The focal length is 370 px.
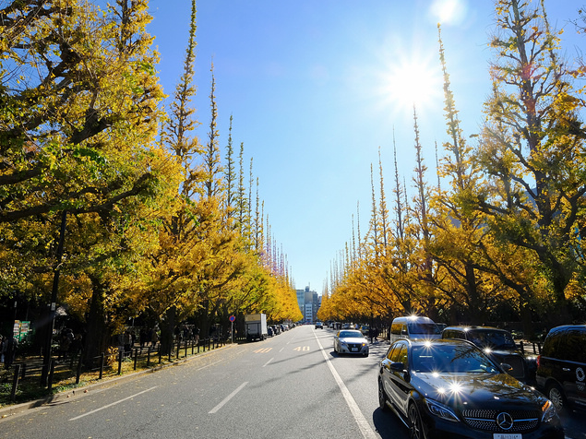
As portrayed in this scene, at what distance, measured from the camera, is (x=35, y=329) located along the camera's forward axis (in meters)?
25.5

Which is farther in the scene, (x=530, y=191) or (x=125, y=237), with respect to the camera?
(x=530, y=191)

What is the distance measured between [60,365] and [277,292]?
52.6 m

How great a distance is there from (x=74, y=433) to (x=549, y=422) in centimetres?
749

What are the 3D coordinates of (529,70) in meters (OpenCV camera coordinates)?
(9.65, -6.07, 14.85)

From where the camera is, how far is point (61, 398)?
1067cm

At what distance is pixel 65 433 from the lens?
661cm

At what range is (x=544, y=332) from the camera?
82.5ft

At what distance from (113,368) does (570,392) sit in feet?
56.6

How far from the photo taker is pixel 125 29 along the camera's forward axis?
11253mm

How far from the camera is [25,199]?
11.7 metres

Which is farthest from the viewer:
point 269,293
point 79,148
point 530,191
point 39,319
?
point 269,293

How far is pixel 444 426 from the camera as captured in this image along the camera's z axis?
4382mm

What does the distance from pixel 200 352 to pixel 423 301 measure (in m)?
20.6

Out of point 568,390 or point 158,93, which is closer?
point 568,390

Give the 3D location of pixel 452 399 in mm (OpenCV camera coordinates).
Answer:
(2046, 2314, 4582)

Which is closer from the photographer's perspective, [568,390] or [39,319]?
[568,390]

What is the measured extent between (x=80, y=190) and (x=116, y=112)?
2.36 m

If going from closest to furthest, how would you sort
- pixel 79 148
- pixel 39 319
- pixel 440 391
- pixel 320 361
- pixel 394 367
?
1. pixel 440 391
2. pixel 394 367
3. pixel 79 148
4. pixel 320 361
5. pixel 39 319

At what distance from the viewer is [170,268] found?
1818 cm

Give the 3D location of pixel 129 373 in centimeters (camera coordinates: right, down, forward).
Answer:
(-678, 644, 1526)

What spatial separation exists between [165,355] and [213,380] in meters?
12.3

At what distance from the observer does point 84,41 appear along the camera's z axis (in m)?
8.60
